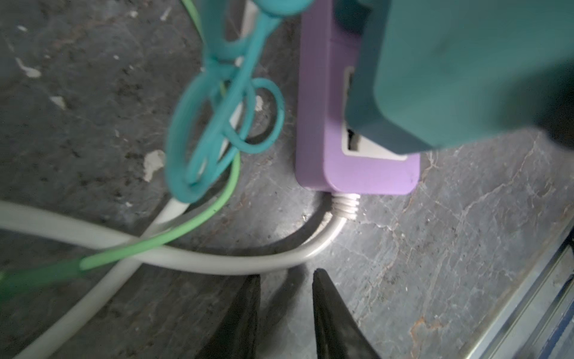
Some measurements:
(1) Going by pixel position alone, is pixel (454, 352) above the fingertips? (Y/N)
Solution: N.
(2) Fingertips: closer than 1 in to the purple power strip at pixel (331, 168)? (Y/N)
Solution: N.
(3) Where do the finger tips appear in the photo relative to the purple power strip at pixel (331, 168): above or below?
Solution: Below.
